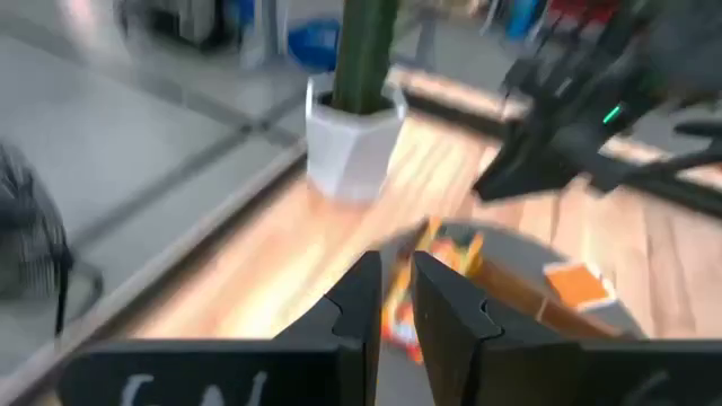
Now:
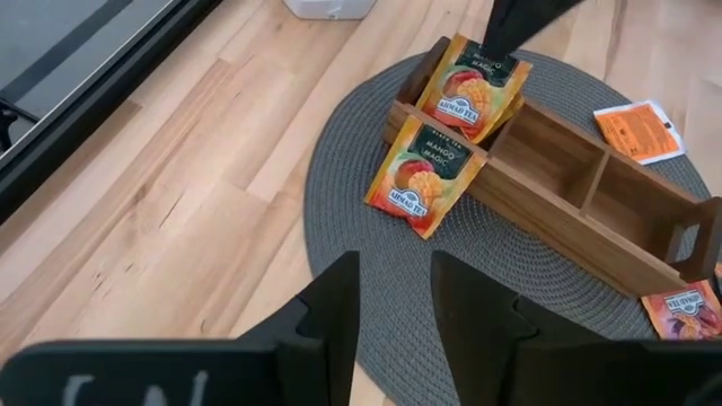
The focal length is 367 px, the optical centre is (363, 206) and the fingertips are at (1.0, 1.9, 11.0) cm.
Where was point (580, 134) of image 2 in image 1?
[525, 283]
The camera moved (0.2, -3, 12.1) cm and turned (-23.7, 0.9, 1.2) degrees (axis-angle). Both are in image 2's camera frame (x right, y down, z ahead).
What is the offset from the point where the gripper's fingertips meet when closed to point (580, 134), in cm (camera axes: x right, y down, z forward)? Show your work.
Match in image 1: (525, 283)
Lens distortion: small
Without the rotation = (525, 283) rotated by (23.7, -0.9, -1.2) degrees = (518, 126)
Disparity in x = 518 - 580 = -62 px
Pixels from centre = 518 - 363 = 155 px
Depth = (focal length * move right - pixels from centre * move ahead) / disparity = (367 * 0.2 - 155 * 12.1) / (-62) = (73.4 - 1875.5) / (-62) = -1802.1 / (-62) = 29.1 cm
Right of the camera ~ 17.3 cm
Down from the camera ~ -5.8 cm
Offset = (right, down, depth) - fingertips = (17.3, -5.8, 29.1) - (1.0, 1.9, 11.0) = (16.3, -7.7, 18.1) cm
Between the fingers? no
